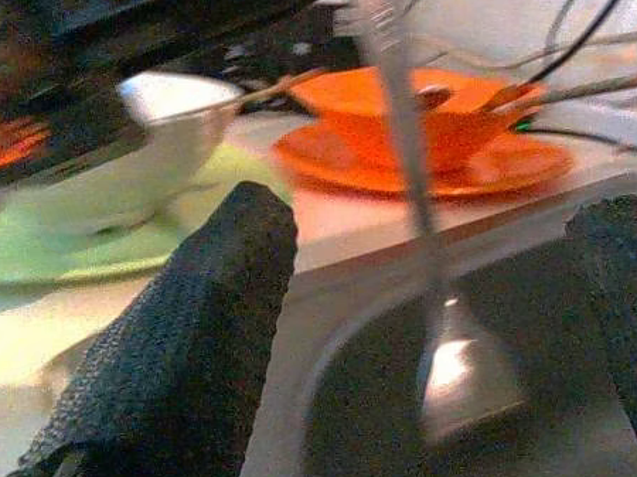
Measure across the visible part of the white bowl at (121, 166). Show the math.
Real size ≈ 11.6 cm
Edge pixels: (56, 231), (209, 79)
Size in the image = √((209 - 56)² + (231 - 79)²) = 216 px
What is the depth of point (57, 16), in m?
0.109
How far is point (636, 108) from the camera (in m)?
0.514
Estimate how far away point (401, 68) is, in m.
0.143
